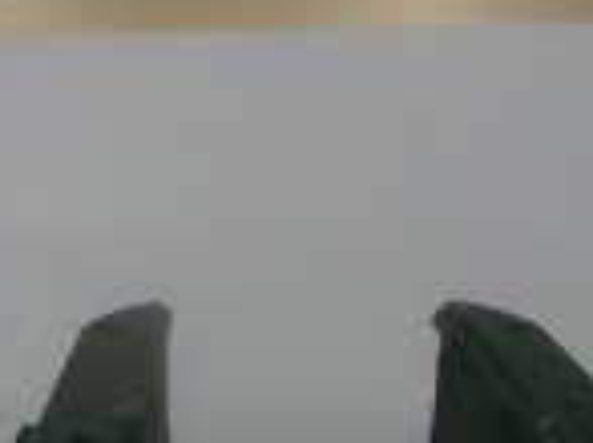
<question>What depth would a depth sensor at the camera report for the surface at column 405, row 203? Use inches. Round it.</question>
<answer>11</answer>
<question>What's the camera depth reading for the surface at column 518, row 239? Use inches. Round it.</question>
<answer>10</answer>
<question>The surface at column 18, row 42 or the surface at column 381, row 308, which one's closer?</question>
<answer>surface at column 381, row 308</answer>
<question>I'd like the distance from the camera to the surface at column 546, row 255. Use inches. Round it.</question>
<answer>10</answer>
